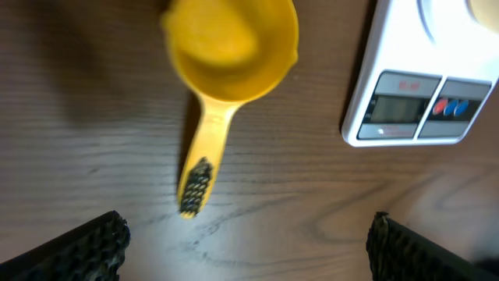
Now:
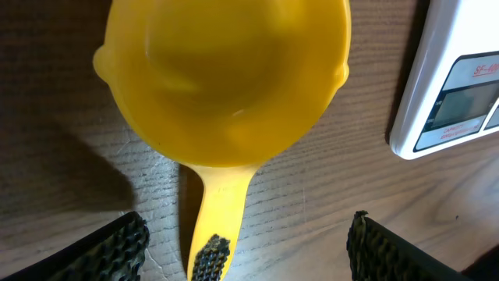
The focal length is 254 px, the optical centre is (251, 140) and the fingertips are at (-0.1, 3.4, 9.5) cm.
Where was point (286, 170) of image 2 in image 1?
[260, 134]
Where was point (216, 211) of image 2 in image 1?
[207, 135]
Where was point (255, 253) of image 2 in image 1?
[230, 198]
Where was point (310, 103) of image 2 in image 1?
[275, 69]
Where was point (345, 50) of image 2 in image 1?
[295, 39]
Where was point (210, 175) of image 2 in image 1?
[206, 103]
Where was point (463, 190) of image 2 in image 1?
[412, 197]
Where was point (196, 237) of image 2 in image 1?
[190, 155]
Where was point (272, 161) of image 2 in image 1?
[250, 123]
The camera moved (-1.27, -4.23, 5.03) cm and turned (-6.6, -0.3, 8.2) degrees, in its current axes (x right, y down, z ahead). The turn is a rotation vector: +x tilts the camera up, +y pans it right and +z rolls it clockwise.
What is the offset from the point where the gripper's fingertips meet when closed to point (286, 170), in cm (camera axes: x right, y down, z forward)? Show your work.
Same point in image 1: (260, 134)
Lens distortion: small
Corrected for the turn = (260, 134) rotated by (6.6, 0.3, -8.2) degrees = (258, 103)
Shift in y = 103 − 170 = -67 px
Pixels from centre = 103 − 140 = -37 px
Depth = (focal length × move down − pixels from centre × move ahead) / shift = (254 × (-4.23) − (-37) × 5.03) / (-67) = (-1074.42 − (-186.11)) / (-67) = -888.31 / (-67) = 13.3 cm
Right of the camera = (x − centre x) × depth / focal length = (286 − 251) × 13.3 / 254 = 1.8 cm
Down from the camera = (y − centre y) × depth / focal length = (170 − 140) × 13.3 / 254 = 1.6 cm
Offset = (right, down, depth) − fingertips = (1.8, 1.6, 13.3) − (-0.1, 3.4, 9.5) = (1.9, -1.8, 3.8) cm
Between the fingers? no
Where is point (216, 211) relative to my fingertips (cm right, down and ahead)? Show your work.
Same point in image 1: (207, 135)
Lens distortion: small
Corrected for the turn = (207, 135) rotated by (6.6, 0.3, -8.2) degrees = (206, 112)
Shift in y = 112 − 211 = -99 px
Pixels from centre = 112 − 140 = -28 px
Depth = (focal length × move down − pixels from centre × move ahead) / shift = (254 × (-4.23) − (-28) × 5.03) / (-99) = (-1074.42 − (-140.84)) / (-99) = -933.58 / (-99) = 9.4 cm
Right of the camera = (x − centre x) × depth / focal length = (216 − 251) × 9.4 / 254 = -1.3 cm
Down from the camera = (y − centre y) × depth / focal length = (211 − 140) × 9.4 / 254 = 2.6 cm
Offset = (right, down, depth) − fingertips = (-1.3, 2.6, 9.4) − (-0.1, 3.4, 9.5) = (-1.2, -0.8, -0.1) cm
Between the fingers? yes
